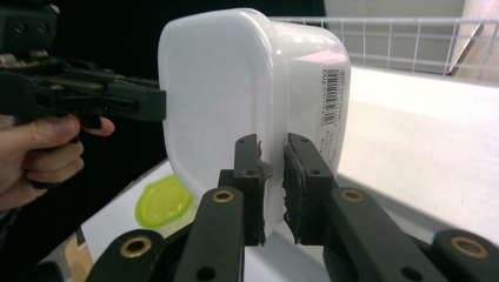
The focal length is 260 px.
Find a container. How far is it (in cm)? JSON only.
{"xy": [255, 72], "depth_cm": 11.1}
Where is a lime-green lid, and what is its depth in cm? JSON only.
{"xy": [165, 200], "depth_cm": 49.2}
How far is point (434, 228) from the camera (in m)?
0.15
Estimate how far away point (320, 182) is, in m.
0.08
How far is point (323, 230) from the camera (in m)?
0.08
